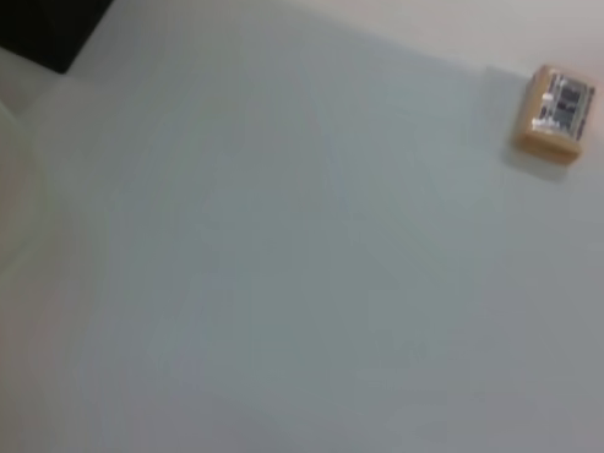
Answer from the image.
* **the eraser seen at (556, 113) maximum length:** 3.5 centimeters
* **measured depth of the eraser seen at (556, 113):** 27.8 centimeters
